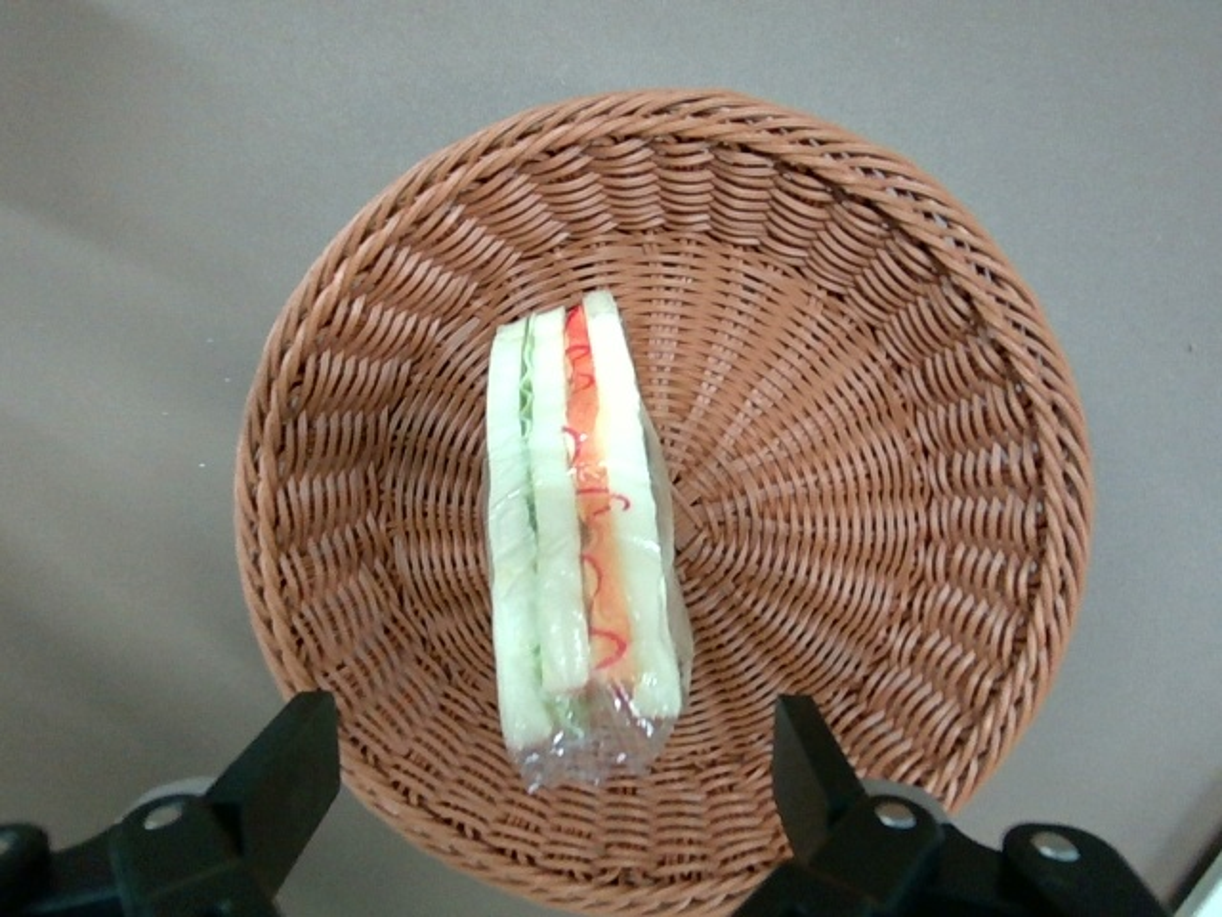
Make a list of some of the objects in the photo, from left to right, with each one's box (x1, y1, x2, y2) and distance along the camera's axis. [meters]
1. brown wicker basket: [237, 92, 1092, 915], 0.284 m
2. wrapped sandwich: [487, 290, 691, 789], 0.193 m

